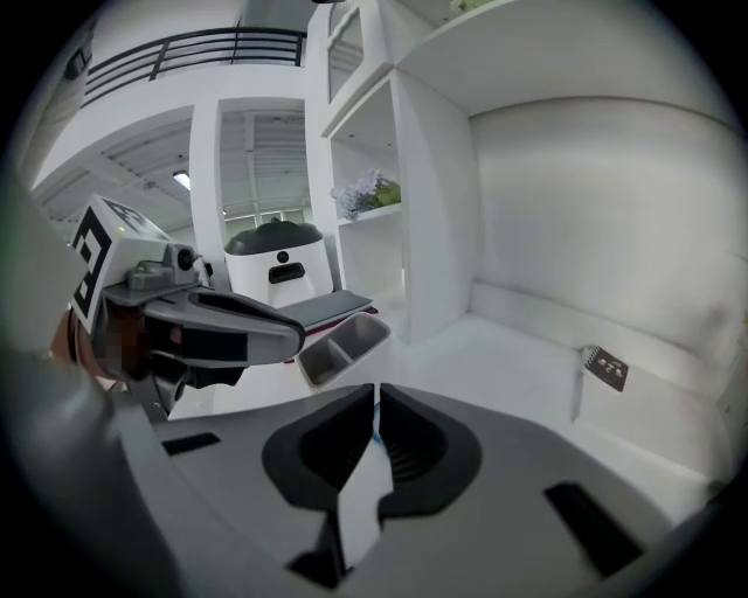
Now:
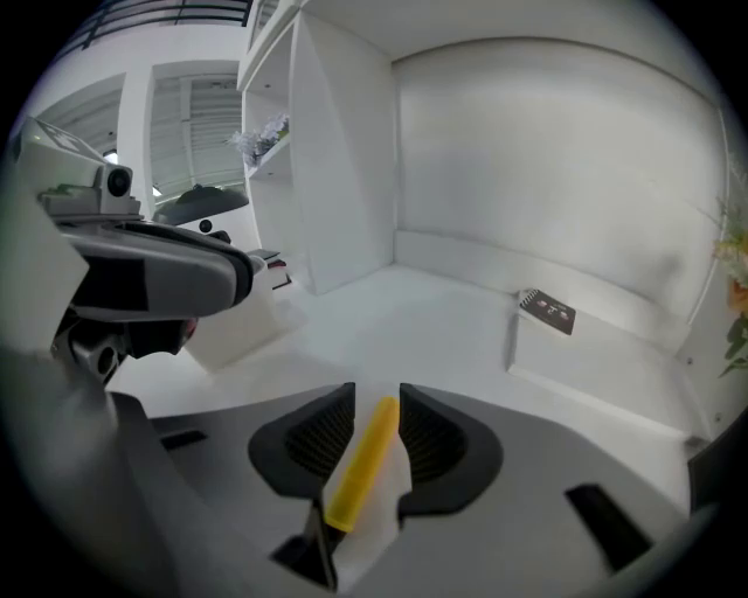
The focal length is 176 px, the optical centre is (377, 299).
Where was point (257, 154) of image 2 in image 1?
[354, 209]
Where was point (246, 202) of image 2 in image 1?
[319, 237]
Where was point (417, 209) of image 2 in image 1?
[495, 264]
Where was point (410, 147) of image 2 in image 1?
[490, 206]
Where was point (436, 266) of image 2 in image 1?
[510, 319]
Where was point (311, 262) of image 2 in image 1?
[411, 317]
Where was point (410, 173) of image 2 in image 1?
[489, 230]
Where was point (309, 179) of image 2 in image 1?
[416, 247]
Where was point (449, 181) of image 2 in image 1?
[526, 242]
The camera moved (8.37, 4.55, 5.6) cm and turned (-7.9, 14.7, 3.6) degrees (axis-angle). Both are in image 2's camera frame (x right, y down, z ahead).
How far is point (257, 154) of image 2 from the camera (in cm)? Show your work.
In image 1: (354, 209)
Lens distortion: too large to triangulate
Depth by eye: about 24.0 cm
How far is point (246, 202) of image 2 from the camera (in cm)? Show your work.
In image 1: (319, 237)
Lens distortion: too large to triangulate
Depth by eye: about 64.6 cm
